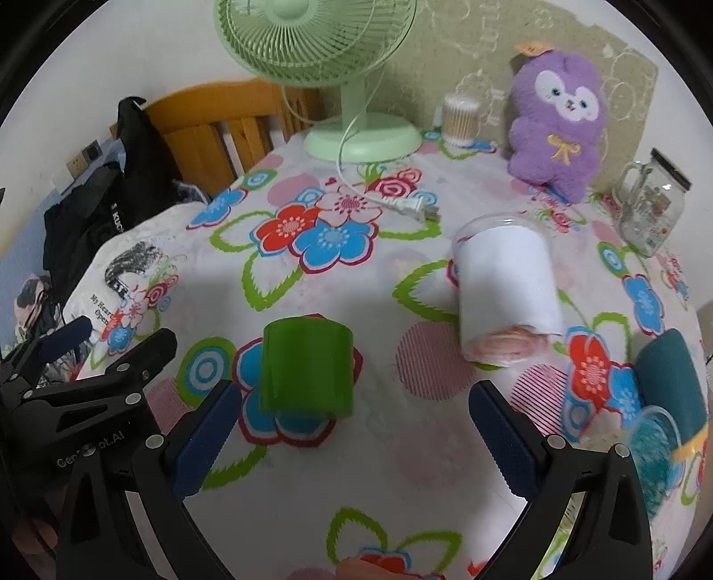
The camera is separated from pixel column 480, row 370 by 0.163 m.
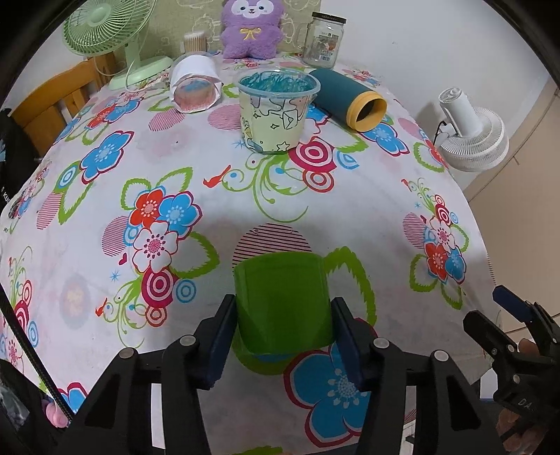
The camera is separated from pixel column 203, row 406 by 0.102 m.
